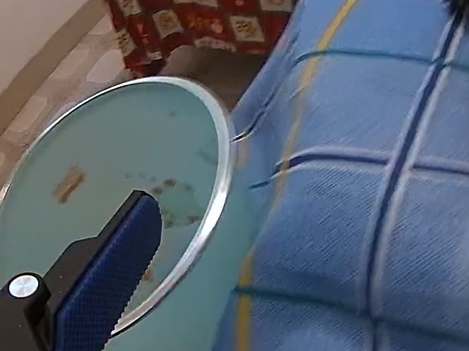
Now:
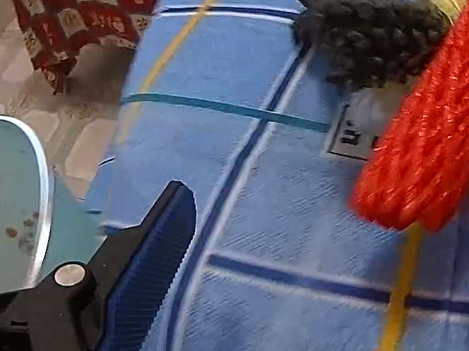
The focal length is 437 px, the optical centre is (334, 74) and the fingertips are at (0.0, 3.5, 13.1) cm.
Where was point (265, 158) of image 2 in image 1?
[446, 92]
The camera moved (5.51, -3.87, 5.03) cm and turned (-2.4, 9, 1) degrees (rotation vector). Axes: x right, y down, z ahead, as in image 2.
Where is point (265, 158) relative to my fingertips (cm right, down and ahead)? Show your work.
Match in image 1: (446, 92)
Lens distortion: small
Without the rotation = (446, 92) rotated by (2.4, -9, -1) degrees = (375, 72)
Disparity in x = 375 - 265 = 110 px
Pixels from centre = 375 - 334 = 41 px
Depth = (focal length * move right - pixels from centre * move ahead) / disparity = (437 * 5.51 - 41 * 5.03) / 110 = (2407.87 - 206.23) / 110 = 2201.64 / 110 = 20.0 cm
Right of the camera = (x - centre x) * depth / focal length = (265 - 334) * 20.0 / 437 = -3.2 cm
Down from the camera = (y - centre y) * depth / focal length = (158 - 74) * 20.0 / 437 = 3.8 cm
From the fingertips = (right, down, depth) - fingertips = (-3.2, 3.8, 20.0) - (0.0, 3.5, 13.1) = (-3.2, 0.3, 6.9) cm
Between the fingers? no
